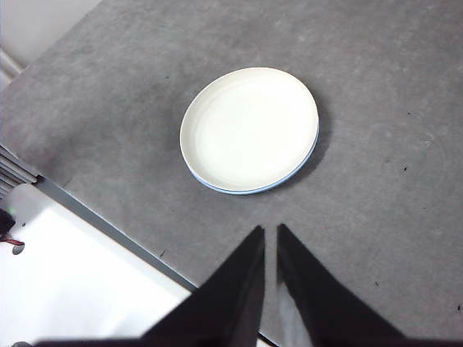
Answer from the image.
Width across the blue plate located at [303, 158], please.
=> approx. 20.2cm
What's the range from the camera to the white plate located at [247, 127]?
=> approx. 54.9cm
How far into the scene is the blue plate located at [303, 158], counting from the camera?
=> approx. 48.0cm
